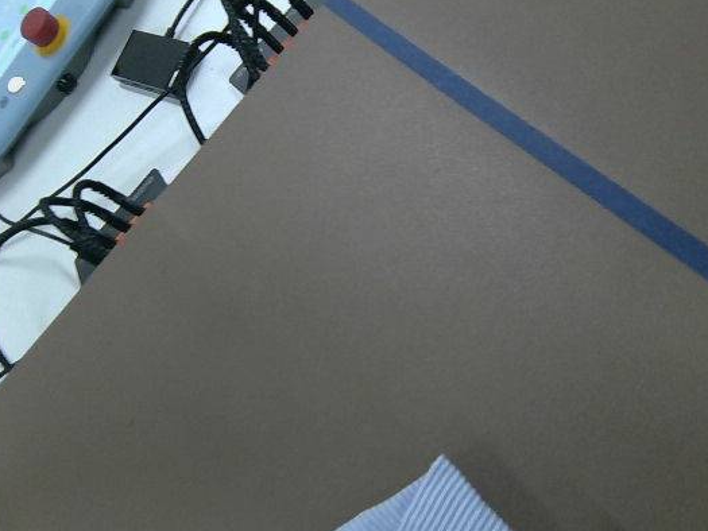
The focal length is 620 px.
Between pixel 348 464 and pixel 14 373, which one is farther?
pixel 14 373

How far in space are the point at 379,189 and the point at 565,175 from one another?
80 mm

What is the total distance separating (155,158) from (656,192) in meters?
0.369

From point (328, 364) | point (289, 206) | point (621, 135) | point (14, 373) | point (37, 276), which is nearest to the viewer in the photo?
point (621, 135)

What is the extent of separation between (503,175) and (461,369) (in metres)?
0.081

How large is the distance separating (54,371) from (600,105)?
29.0 cm

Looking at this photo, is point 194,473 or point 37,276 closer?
point 194,473

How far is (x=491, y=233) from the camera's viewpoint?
0.251 metres

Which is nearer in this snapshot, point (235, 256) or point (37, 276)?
point (235, 256)

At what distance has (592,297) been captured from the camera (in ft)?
0.748

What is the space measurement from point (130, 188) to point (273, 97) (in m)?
0.216

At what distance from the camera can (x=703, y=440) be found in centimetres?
20.1

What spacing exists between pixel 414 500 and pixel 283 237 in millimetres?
131

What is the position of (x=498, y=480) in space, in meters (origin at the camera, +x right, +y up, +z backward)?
(0.052, -0.078, -0.224)

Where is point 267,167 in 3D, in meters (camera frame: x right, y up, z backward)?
(-0.042, 0.048, -0.306)

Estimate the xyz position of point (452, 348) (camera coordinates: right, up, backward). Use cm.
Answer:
(3.9, -3.3, -24.4)

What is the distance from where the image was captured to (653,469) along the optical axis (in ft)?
0.672

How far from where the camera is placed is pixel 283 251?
0.289 metres

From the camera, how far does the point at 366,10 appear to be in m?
0.307

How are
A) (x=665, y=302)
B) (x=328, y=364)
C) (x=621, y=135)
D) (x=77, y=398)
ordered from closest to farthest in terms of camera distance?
(x=665, y=302) → (x=621, y=135) → (x=328, y=364) → (x=77, y=398)

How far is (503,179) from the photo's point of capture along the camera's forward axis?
10.04 inches

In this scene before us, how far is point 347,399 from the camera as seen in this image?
257 mm

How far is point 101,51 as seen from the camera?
543 millimetres
